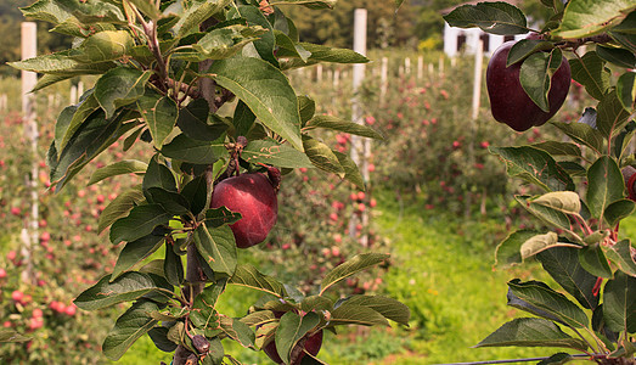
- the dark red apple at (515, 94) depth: 32 inches.
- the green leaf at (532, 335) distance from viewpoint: 30 inches.
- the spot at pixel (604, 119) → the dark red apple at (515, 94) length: 3 inches.
